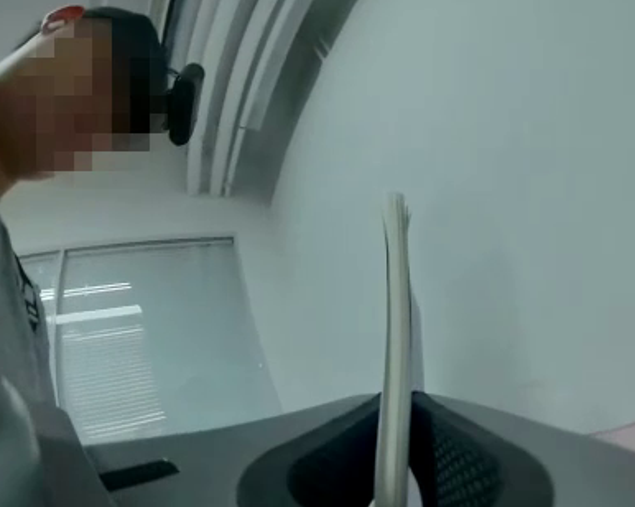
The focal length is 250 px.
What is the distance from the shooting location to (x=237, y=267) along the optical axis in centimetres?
158.7

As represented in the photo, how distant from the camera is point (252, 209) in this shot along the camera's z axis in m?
1.860

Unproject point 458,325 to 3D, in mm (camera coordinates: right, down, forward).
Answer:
(343, 180, 533)

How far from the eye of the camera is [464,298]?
1.711 feet

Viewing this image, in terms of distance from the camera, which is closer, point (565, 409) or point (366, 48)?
point (565, 409)

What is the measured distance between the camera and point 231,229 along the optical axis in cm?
171.0

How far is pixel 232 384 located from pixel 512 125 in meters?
1.487

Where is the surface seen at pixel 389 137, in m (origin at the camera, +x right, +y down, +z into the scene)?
(0.217, -0.388, 0.768)

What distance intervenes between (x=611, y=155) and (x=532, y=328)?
38.5cm

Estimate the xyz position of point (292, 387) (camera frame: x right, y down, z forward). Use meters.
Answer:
(-0.161, 0.685, 1.225)

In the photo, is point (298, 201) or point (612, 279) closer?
point (612, 279)

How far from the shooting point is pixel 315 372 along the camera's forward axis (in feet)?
3.875

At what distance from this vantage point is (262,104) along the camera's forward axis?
146.1cm

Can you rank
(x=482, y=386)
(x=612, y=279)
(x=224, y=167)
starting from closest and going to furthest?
(x=612, y=279) → (x=482, y=386) → (x=224, y=167)

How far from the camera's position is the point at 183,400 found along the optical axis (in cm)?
107.7

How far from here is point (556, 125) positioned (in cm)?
31.8

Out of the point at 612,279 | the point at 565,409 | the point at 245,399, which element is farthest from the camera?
the point at 245,399

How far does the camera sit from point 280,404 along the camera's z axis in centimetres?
118.2

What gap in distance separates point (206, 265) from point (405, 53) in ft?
4.724

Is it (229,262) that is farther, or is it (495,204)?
(229,262)

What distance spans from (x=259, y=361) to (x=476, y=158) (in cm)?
131.8

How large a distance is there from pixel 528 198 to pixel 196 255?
163.6 centimetres

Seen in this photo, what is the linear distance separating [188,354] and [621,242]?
162.1cm
